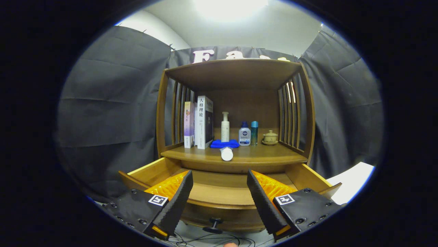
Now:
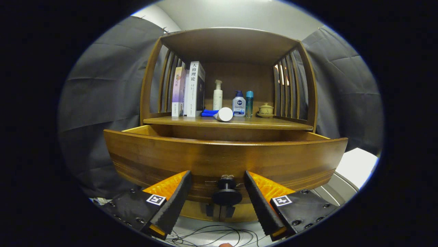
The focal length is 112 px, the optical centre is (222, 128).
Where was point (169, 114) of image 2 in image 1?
[182, 144]
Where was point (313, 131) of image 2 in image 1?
[308, 162]
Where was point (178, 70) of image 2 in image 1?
[187, 105]
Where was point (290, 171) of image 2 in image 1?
hidden
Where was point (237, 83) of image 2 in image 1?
[243, 110]
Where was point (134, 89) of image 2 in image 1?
[148, 112]
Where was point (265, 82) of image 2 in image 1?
[271, 107]
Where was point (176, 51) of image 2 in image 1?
[183, 82]
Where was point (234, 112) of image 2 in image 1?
[240, 142]
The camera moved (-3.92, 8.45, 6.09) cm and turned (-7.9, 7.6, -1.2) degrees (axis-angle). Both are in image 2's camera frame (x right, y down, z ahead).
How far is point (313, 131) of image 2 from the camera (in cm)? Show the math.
Same point in image 1: (308, 162)
Lens distortion: too large to triangulate
Depth by eye: about 26.1 cm
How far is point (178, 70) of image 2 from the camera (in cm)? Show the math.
Same point in image 1: (187, 105)
Lens distortion: too large to triangulate
Depth by eye: about 38.0 cm
